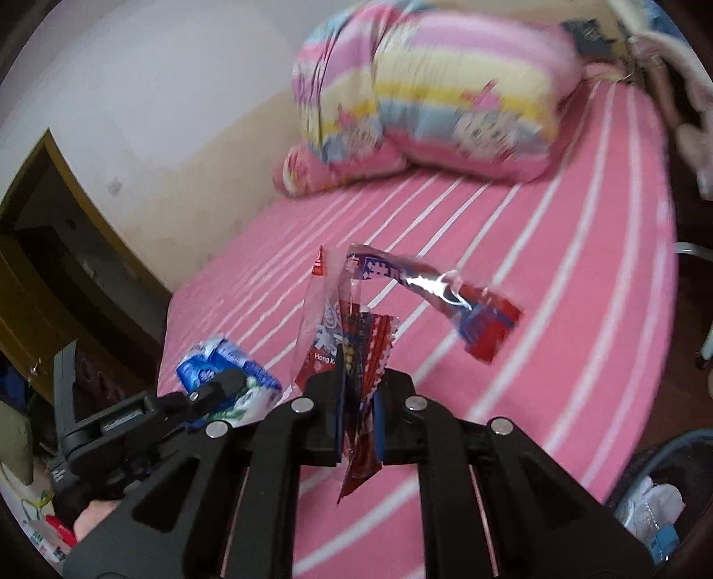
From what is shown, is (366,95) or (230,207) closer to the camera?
(366,95)

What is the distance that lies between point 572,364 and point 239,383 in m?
0.25

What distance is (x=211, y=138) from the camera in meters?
1.32

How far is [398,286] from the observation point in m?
0.34

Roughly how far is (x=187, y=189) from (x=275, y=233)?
97.6 cm

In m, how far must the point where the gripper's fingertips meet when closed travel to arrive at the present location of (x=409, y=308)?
0.19

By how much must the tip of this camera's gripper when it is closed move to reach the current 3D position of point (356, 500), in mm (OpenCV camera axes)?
(-2, 138, 45)

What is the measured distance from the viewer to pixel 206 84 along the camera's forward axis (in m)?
1.18

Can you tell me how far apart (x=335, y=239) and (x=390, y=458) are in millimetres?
505

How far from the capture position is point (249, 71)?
1291mm

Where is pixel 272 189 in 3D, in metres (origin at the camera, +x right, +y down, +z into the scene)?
(-0.537, -0.608, 1.611)

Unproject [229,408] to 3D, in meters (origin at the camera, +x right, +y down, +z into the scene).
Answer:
(-0.081, 0.078, 0.149)

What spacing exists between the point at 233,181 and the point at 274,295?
1.30m

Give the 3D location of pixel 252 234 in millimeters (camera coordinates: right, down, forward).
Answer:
(-431, -211, 1054)

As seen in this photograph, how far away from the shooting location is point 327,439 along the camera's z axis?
0.07 meters

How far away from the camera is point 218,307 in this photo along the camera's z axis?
66.8 centimetres

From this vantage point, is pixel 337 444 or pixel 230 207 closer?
pixel 337 444

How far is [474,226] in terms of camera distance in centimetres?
34.4

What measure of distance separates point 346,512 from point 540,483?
0.630ft

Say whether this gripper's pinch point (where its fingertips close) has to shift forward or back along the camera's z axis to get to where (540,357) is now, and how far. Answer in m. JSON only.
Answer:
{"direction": "forward", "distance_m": 0.051}

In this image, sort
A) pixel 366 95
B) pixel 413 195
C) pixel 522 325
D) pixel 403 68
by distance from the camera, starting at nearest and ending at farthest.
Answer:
pixel 522 325 < pixel 403 68 < pixel 366 95 < pixel 413 195

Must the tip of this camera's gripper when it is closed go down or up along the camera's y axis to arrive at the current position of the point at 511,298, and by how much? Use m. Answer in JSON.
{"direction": "up", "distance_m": 0.024}

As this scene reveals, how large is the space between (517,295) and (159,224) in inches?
68.60

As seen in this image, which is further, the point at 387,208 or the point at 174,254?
the point at 174,254

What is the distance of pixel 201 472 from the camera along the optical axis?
0.05m

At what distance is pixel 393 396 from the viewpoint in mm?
88

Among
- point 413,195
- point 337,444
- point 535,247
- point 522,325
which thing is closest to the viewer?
point 337,444
